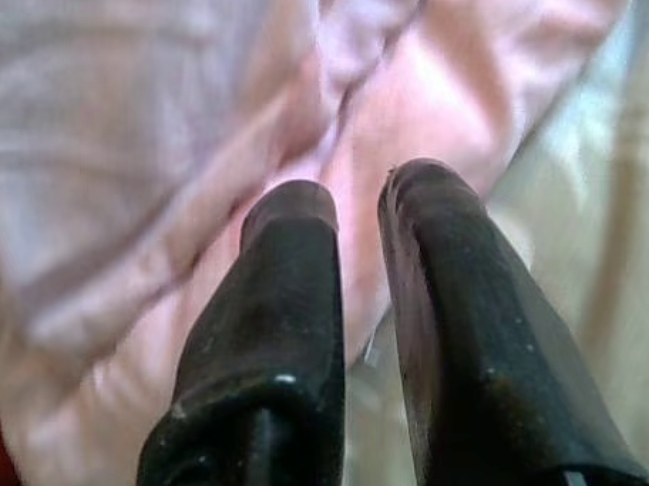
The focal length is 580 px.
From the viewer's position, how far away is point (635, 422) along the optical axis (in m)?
0.121

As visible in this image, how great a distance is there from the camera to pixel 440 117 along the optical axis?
5.74 inches

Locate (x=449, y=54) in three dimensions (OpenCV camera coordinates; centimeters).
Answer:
(3.2, -4.8, 14.6)

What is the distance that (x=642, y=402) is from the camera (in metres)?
0.121

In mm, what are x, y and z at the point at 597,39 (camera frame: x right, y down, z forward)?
(64, -48, 131)

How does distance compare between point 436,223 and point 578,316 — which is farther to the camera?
point 578,316

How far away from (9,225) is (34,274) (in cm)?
2.0

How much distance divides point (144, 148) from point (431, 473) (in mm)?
106

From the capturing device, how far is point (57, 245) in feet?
0.516

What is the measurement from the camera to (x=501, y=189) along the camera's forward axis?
0.140 m

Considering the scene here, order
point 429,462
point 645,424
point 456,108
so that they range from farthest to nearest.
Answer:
point 456,108 → point 645,424 → point 429,462

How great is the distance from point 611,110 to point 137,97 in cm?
11.4

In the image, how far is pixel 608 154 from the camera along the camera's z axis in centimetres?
13.7

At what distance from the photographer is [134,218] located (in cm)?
15.9

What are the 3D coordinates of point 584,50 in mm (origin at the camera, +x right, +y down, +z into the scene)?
(61, -45, 132)

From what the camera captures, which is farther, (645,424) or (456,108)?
(456,108)

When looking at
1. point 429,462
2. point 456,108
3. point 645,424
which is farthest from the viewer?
point 456,108

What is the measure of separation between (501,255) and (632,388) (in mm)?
74

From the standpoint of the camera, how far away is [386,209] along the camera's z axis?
0.125 m

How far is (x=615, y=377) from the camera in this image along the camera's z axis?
124mm

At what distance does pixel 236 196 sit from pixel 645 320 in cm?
10.6
